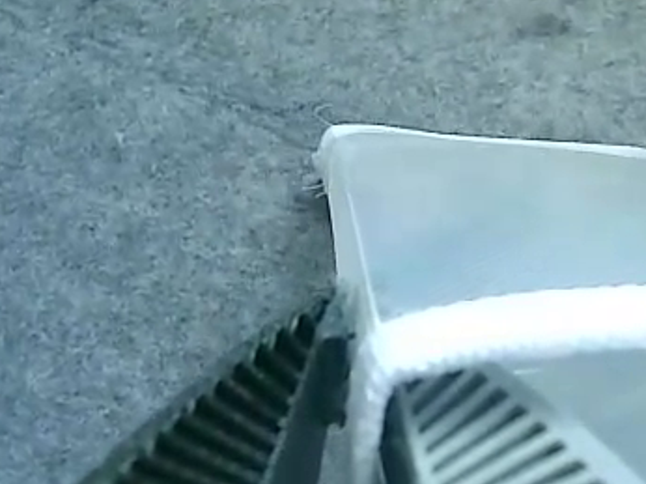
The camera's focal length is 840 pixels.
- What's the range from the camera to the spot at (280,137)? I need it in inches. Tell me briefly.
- Close to 12.4 inches.
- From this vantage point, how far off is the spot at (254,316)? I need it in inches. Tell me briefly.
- Roughly 11.5 inches from the viewpoint.
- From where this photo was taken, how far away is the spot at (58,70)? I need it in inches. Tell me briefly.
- Close to 12.9 inches.
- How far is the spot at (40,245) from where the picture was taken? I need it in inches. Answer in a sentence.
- It's roughly 11.9 inches from the lens.
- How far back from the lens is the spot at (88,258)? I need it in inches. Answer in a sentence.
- It's about 11.9 inches away.
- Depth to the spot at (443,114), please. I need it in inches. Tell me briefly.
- Depth: 12.4 inches.
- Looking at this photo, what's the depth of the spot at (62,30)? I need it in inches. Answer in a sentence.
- It's about 13.1 inches away.
